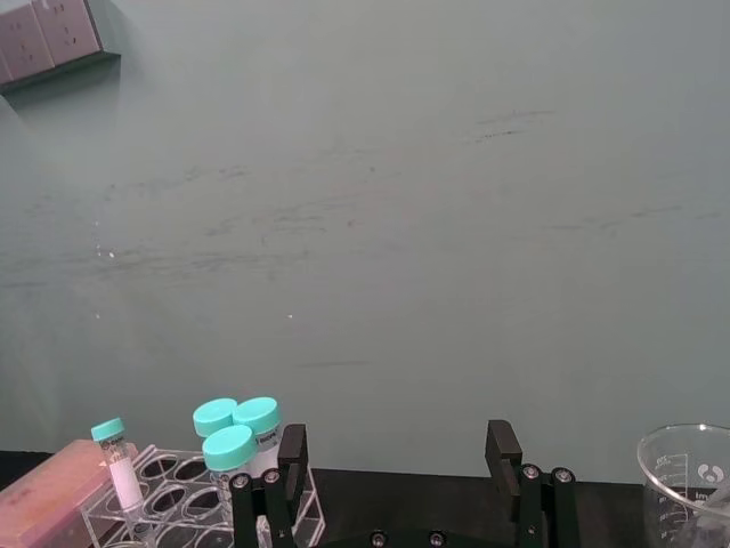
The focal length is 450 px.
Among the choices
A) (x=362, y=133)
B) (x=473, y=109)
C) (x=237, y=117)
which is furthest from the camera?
(x=237, y=117)

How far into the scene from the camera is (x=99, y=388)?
894 millimetres

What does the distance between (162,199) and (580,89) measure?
0.614 meters

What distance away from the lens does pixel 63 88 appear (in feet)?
2.313

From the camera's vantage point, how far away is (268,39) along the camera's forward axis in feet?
1.951

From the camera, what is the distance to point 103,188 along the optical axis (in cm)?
74.2

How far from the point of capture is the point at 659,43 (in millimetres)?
484

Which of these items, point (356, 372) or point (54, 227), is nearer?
point (356, 372)

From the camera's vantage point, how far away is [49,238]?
2.655ft

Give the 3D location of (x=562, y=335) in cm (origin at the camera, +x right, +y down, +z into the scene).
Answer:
(27.0, 8.2, 60.8)

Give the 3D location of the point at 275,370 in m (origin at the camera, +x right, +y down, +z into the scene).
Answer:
(-0.150, 0.161, 0.757)

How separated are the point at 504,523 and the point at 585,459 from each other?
1.269 ft

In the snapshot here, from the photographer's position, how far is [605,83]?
0.509 m

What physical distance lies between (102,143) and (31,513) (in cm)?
55.6

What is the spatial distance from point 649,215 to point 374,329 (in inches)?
15.39

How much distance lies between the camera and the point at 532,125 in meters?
0.542

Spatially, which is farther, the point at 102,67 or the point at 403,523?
the point at 102,67

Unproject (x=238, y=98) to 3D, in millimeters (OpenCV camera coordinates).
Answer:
(-177, -249, 632)

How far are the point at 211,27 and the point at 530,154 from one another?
461 millimetres

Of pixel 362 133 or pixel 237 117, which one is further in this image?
pixel 237 117

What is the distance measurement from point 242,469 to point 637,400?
551 millimetres

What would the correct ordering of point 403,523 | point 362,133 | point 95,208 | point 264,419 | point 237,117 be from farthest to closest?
point 95,208 > point 237,117 > point 362,133 > point 403,523 > point 264,419

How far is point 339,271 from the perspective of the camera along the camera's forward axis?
2.196 feet
